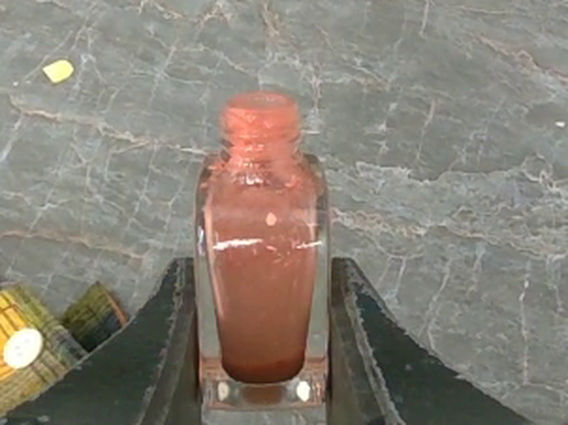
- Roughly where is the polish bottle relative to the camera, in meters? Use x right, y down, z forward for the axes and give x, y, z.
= [-0.002, 0.011, 0.119]
